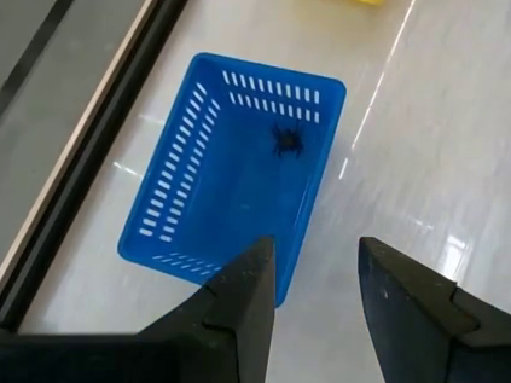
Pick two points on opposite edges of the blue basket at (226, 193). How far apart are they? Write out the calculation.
True span ≈ 15.2 cm
Edge pixels: (198, 283), (263, 66)
Span in the image = √((263 - 198)² + (283 - 66)²) = 227 px
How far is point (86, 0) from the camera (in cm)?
151.6
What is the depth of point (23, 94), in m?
1.445
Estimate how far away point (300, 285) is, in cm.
28.7
